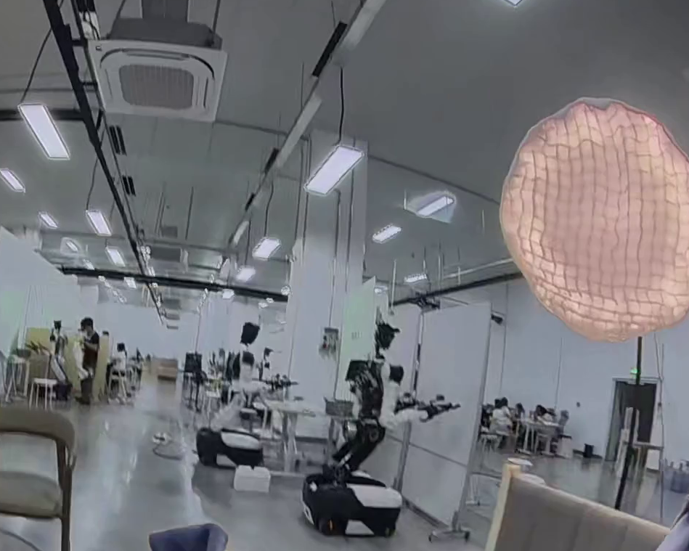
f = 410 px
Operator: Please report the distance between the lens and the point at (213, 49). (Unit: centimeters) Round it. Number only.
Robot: 272
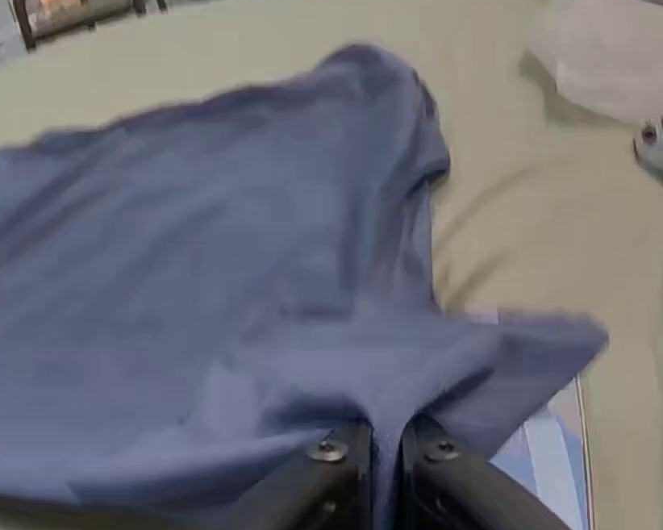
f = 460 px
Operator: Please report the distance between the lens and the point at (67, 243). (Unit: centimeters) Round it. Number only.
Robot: 38
